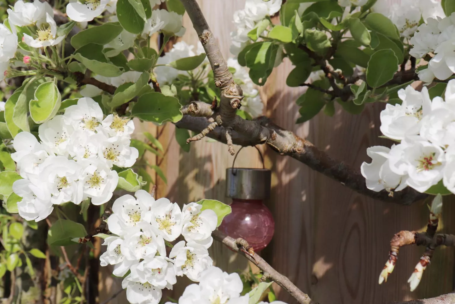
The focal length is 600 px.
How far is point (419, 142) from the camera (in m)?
0.441
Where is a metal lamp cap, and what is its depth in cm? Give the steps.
Location: (248, 183)
Edge pixels: (226, 182), (270, 185)
Size in the image = sqrt((270 - 226)**2 + (185 - 182)**2) = 44 px
Physical size ~ 5.8 cm
Depth = focal length * physical size / size in the image = 600 * 5.8 / 44 = 79.1 cm
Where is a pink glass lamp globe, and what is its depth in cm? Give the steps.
Location: (249, 206)
Edge pixels: (245, 168), (255, 250)
Size in the image = sqrt((255 - 245)**2 + (250 - 168)**2) = 83 px
Physical size ~ 11.1 cm
Depth = focal length * physical size / size in the image = 600 * 11.1 / 83 = 80.2 cm
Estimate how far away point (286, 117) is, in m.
0.929
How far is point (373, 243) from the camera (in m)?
0.814
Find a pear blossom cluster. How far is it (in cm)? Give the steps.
Location: (71, 159)
Edge pixels: (17, 203), (130, 119)
Size in the image = sqrt((130 - 17)**2 + (203 - 119)**2) = 141 px
Physical size ~ 12.8 cm
Depth = focal length * physical size / size in the image = 600 * 12.8 / 141 = 54.5 cm
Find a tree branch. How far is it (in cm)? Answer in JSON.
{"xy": [267, 269], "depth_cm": 55.8}
